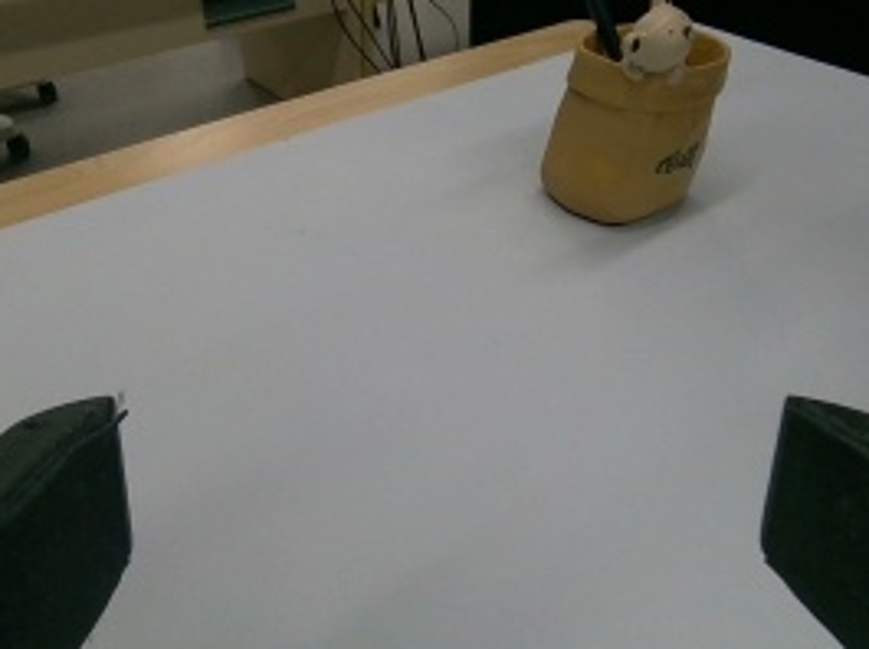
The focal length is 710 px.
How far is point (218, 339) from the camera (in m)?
0.305
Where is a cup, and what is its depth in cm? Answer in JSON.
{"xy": [627, 132], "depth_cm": 33.5}
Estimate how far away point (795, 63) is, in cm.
53.2
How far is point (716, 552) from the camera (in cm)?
22.6
